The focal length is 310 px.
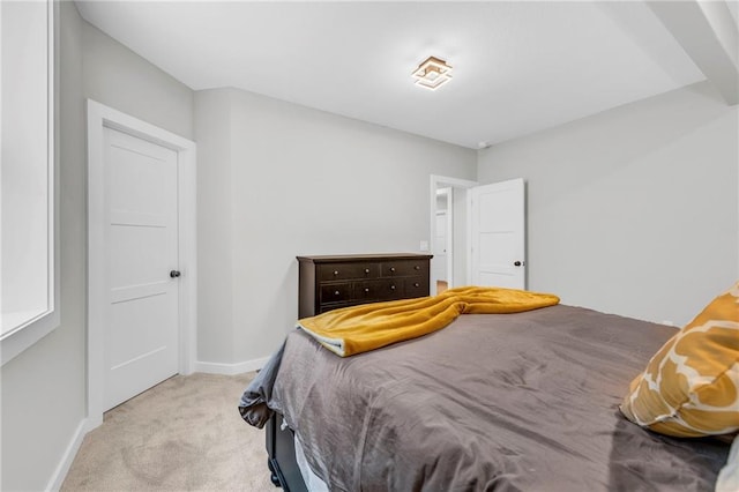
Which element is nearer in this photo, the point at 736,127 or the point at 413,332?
the point at 413,332

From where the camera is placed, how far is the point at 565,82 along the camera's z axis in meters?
2.69

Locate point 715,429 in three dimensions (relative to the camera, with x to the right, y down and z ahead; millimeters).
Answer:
(685, 363, 607)

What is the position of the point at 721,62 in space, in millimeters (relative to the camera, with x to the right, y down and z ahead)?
(2335, -1216, 2035)

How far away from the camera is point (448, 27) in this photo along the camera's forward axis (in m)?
1.98

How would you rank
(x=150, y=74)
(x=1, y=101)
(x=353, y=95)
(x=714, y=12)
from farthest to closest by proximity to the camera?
(x=353, y=95) → (x=150, y=74) → (x=714, y=12) → (x=1, y=101)

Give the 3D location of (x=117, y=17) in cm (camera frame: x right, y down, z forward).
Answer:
(-158, -143, 192)

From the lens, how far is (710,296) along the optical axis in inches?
104

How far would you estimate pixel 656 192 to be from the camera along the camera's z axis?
9.68 ft

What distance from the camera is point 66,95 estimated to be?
1692 mm

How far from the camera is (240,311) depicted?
280 cm

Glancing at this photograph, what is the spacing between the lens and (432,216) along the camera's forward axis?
4160mm

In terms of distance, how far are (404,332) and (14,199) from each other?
6.12 feet

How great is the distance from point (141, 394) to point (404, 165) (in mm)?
3480

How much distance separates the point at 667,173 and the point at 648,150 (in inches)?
11.5

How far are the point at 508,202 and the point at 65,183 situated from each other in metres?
4.31

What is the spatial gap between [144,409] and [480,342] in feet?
7.68

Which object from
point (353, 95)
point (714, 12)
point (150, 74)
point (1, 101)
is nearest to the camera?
point (1, 101)

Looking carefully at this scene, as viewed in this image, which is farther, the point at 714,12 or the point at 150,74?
the point at 150,74

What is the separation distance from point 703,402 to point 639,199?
3298mm

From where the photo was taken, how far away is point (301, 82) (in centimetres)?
269

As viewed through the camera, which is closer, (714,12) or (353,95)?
(714,12)

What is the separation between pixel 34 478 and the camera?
1312 millimetres
